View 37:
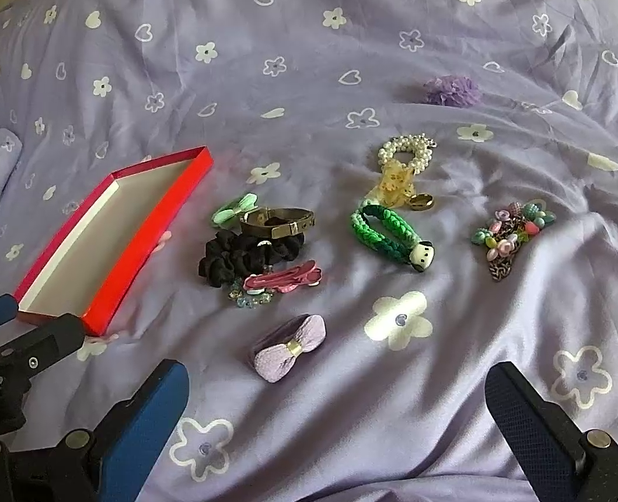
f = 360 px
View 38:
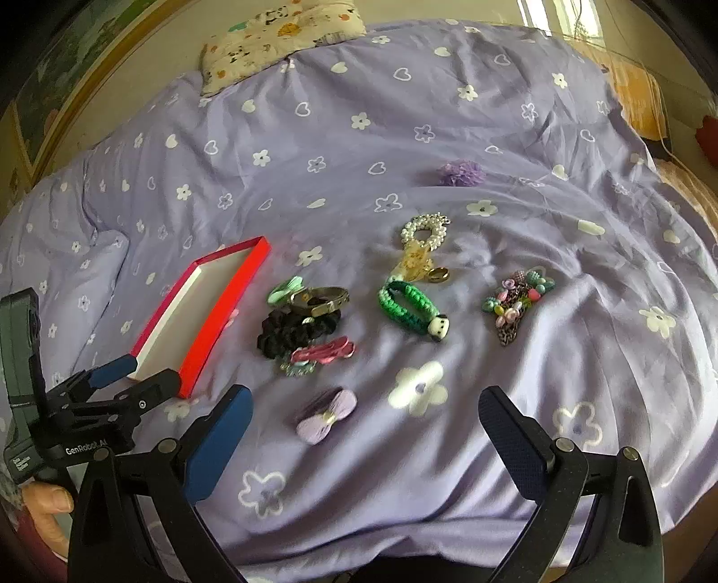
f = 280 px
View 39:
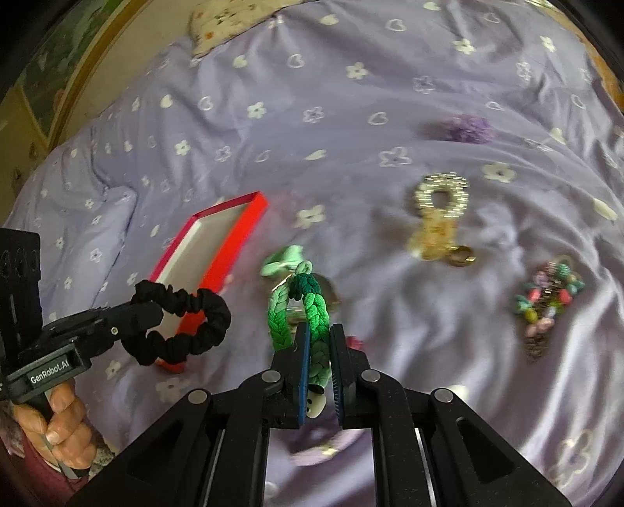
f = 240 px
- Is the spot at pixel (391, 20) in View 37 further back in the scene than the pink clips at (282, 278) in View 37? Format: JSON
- {"estimate": true}
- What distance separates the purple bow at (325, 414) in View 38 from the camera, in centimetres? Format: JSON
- {"estimate_cm": 18.0}
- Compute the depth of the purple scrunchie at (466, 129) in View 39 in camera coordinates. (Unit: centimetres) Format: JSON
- {"estimate_cm": 24.6}
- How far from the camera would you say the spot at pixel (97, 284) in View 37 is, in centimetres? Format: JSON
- {"estimate_cm": 35.2}
